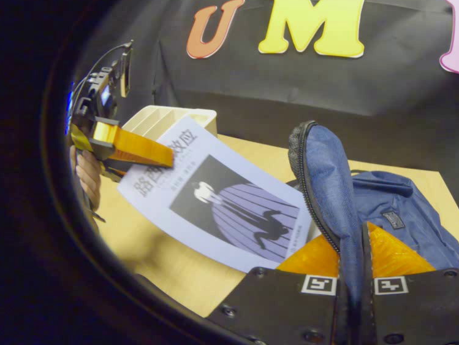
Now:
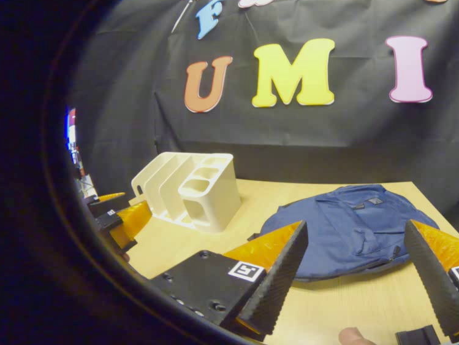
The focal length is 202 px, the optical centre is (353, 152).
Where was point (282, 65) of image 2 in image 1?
[301, 6]
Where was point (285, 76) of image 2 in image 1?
[303, 19]
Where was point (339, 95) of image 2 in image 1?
[372, 48]
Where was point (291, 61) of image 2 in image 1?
[314, 2]
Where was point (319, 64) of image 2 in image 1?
[350, 8]
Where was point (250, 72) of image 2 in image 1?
[262, 14]
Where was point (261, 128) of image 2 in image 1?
[264, 79]
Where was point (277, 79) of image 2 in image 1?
[293, 21]
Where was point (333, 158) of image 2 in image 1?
[348, 128]
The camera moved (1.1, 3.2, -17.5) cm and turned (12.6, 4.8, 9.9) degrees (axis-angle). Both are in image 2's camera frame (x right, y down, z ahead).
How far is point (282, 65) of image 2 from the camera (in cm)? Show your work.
Match in image 1: (301, 6)
Lens distortion: too large to triangulate
Depth: about 70.3 cm
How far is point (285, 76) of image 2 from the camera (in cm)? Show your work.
Match in image 1: (303, 19)
Lens distortion: too large to triangulate
Depth: about 71.1 cm
